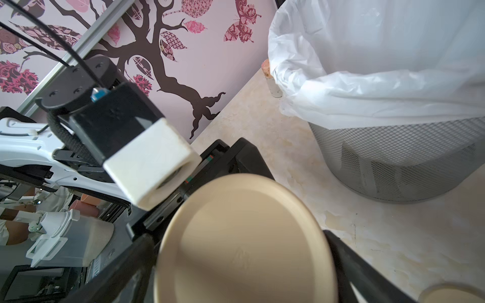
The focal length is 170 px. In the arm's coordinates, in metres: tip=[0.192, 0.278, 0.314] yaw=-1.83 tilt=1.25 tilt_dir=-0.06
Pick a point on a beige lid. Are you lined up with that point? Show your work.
Beige lid: at (260, 245)
Where the gripper would land, going straight down: (237, 242)
Offset right in the image ~ 0.017 m
Offset up in the image ~ -0.004 m
Image right, in the arm's axes = (cos(yaw), sin(yaw)) = (cos(-1.83), sin(-1.83)) = (-0.256, -0.967)
Image up, in the arm's axes = (-sin(yaw), cos(yaw)) = (0.967, -0.256)
Move = offset right * image right + offset up * image up = 0.017 * (-0.256, -0.967) + (-0.004) * (0.967, -0.256) = (-0.008, -0.015) m
Target = tip + move = (0.192, 0.278) + (-0.008, -0.015) = (0.184, 0.263) m
Length of the move = sqrt((-0.008)**2 + (-0.015)**2) = 0.017 m
Lined up (within 0.02 m)? 0.017 < 0.02, so yes
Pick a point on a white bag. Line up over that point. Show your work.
White bag: at (378, 62)
Where the gripper would land, going straight down: (237, 242)
Offset right in the image ~ 0.187 m
Offset up in the image ~ 0.257 m
Image right, in the arm's axes = (cos(yaw), sin(yaw)) = (cos(-1.83), sin(-1.83)) = (-0.256, -0.967)
Image up, in the arm's axes = (-sin(yaw), cos(yaw)) = (0.967, -0.256)
Move = offset right * image right + offset up * image up = 0.187 * (-0.256, -0.967) + 0.257 * (0.967, -0.256) = (0.201, -0.247) m
Target = tip + move = (0.192, 0.278) + (0.201, -0.247) = (0.393, 0.031) m
Length of the move = sqrt(0.201**2 + (-0.247)**2) = 0.318 m
Lined up to begin with (within 0.02 m)? 0.318 >= 0.02, so no
